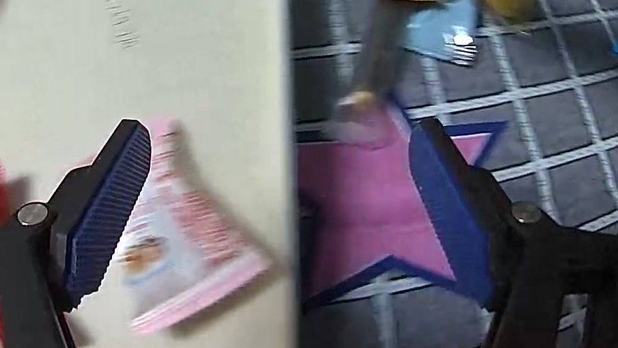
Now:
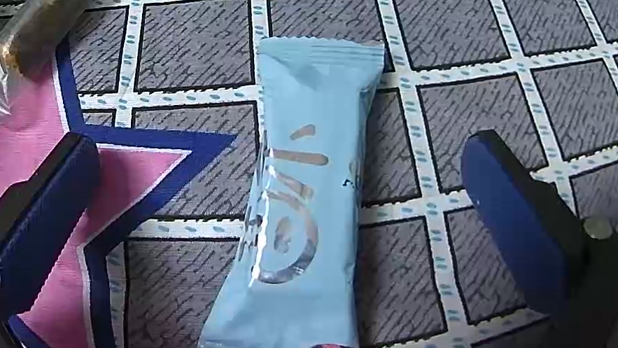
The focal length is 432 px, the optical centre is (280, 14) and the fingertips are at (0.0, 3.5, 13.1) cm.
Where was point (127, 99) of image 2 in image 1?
[443, 108]
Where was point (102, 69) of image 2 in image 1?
[418, 90]
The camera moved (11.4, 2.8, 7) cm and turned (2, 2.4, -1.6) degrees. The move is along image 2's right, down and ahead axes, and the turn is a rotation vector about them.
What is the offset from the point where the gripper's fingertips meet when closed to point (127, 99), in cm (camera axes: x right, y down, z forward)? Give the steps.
Match in image 1: (443, 108)
Lens distortion: too large to triangulate
Estimated depth ≈ 12.1 cm
Right of the camera ≈ -4.5 cm
Down from the camera ≈ 2.5 cm
Offset = (right, down, depth) − fingertips = (-4.5, 2.5, 12.1) − (0.0, 3.5, 13.1) = (-4.5, -1.0, -1.0) cm
Between the fingers? maybe
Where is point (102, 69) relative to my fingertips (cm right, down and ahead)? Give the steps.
Match in image 1: (418, 90)
Lens distortion: too large to triangulate
Estimated depth ≈ 12.8 cm
Right of the camera ≈ -5.6 cm
Down from the camera ≈ 1.7 cm
Offset = (right, down, depth) − fingertips = (-5.6, 1.7, 12.8) − (0.0, 3.5, 13.1) = (-5.6, -1.8, -0.3) cm
Between the fingers? no
